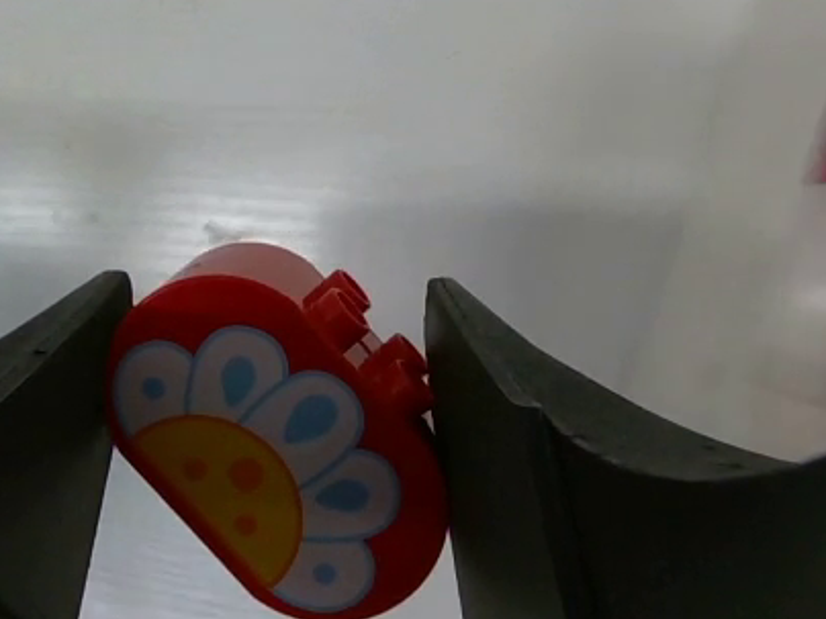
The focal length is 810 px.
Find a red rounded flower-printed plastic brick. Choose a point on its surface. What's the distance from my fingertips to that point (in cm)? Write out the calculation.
Where the fingertips would meet: pixel (276, 295), depth ~ 14.9 cm
Red rounded flower-printed plastic brick: pixel (281, 454), depth ~ 12.3 cm
Forward = object depth - fingertip depth = 12.3 - 14.9 = -2.6 cm
Right of the fingertips ~ 0.2 cm
Down from the fingertips ~ 2.1 cm
Straight-line distance = sqrt(forward**2 + right**2 + down**2) = sqrt((-2.6)**2 + 0.2**2 + 2.1**2) = 3.3 cm
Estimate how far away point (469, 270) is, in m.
0.262
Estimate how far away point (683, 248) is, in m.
0.251
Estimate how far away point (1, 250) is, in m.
0.288
